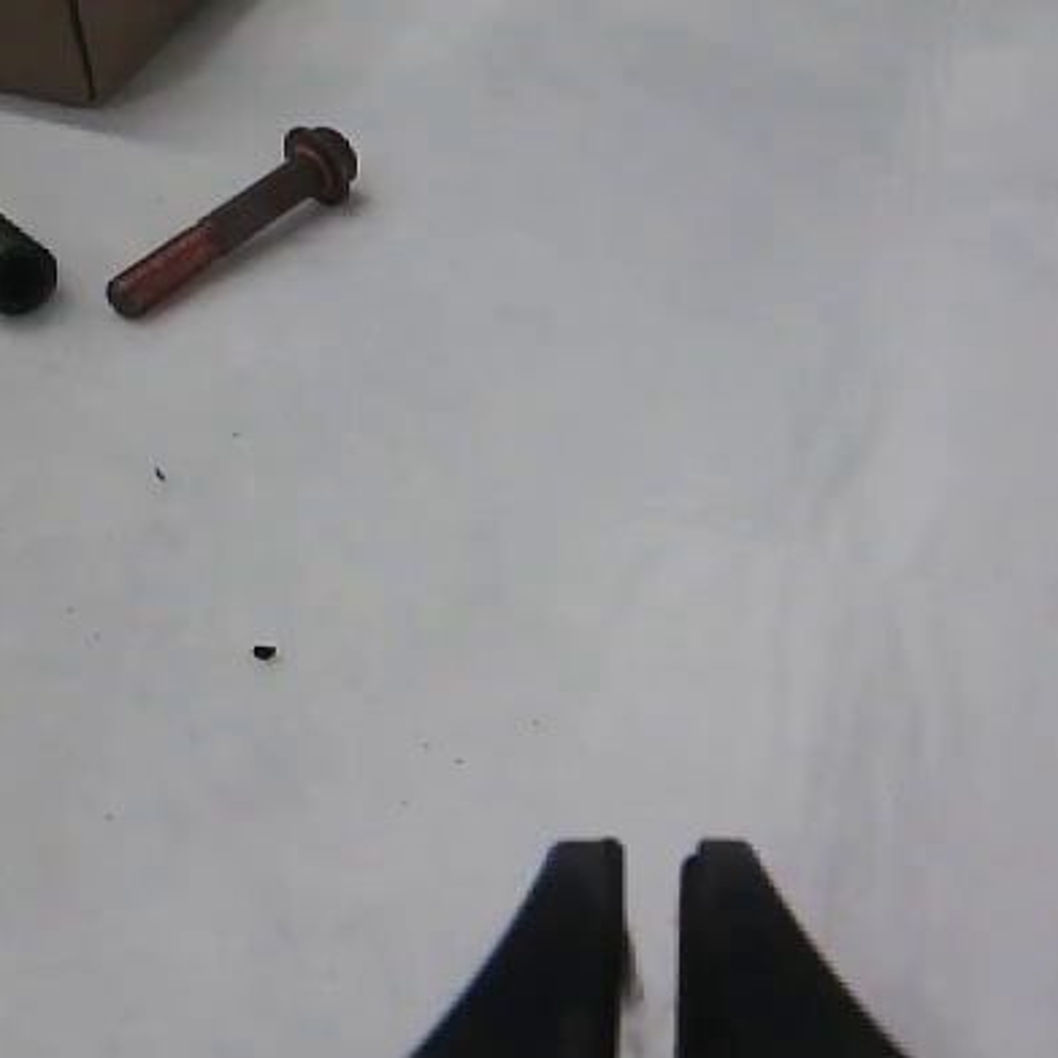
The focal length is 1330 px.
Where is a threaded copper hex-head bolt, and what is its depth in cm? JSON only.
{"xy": [315, 169], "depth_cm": 33.4}
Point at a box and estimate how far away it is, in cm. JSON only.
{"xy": [69, 52], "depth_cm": 35.7}
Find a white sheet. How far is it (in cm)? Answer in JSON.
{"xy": [910, 445], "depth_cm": 32.0}
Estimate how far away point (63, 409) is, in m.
0.291
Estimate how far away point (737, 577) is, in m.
0.284
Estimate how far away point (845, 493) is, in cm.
30.5
